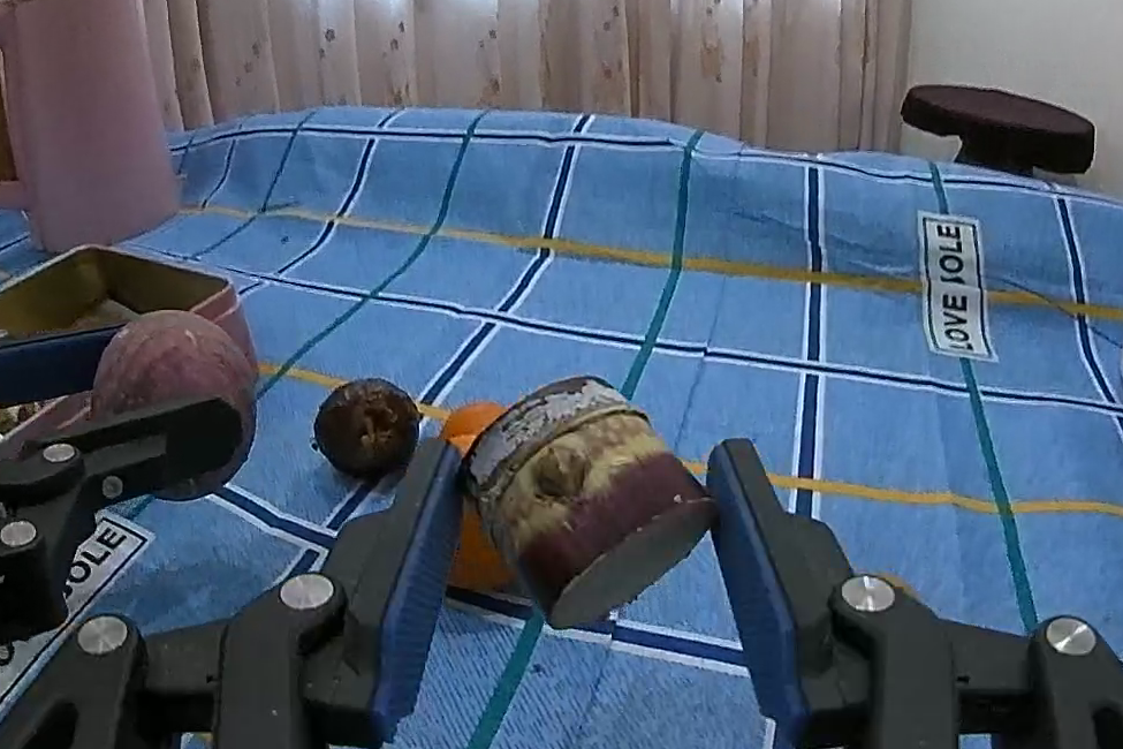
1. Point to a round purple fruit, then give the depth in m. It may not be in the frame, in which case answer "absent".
176,380, 0.151 metres
